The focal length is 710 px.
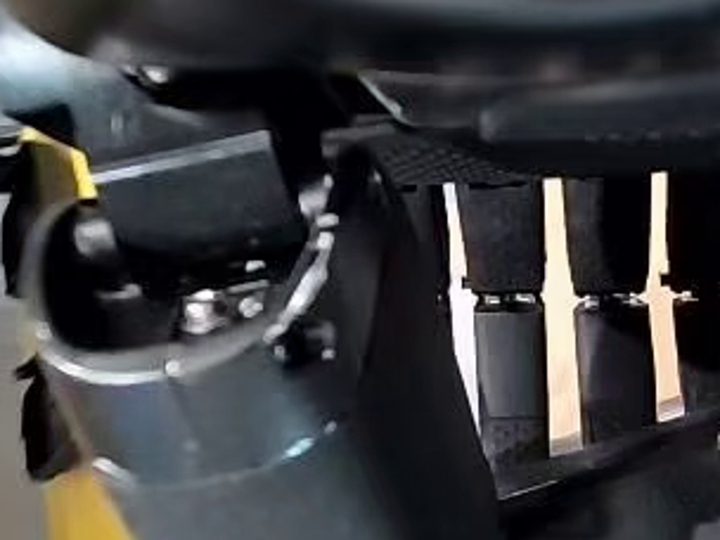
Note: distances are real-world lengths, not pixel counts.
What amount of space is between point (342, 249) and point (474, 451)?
33mm

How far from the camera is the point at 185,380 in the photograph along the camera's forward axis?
0.208 ft

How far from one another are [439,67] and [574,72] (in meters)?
0.01

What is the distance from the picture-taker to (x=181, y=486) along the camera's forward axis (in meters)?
0.07

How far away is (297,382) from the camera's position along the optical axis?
0.06m

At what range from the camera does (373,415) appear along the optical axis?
0.07 m

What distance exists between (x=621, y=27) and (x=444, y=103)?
0.02 meters

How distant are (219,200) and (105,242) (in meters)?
0.01

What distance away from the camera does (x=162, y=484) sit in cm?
6.9

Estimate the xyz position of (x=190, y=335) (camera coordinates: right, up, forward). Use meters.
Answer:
(-0.014, -0.006, 0.066)

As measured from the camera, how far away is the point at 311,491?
0.223 ft

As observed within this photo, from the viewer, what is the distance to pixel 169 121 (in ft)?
0.22

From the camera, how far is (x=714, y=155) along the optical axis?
0.07 metres

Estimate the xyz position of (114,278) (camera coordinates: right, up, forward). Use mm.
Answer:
(-22, -1, 72)

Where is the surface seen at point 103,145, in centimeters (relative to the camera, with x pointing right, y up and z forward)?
(-2.2, 1.1, 7.0)

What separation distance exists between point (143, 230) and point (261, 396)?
0.063 feet

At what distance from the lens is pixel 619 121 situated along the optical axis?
0.06 m
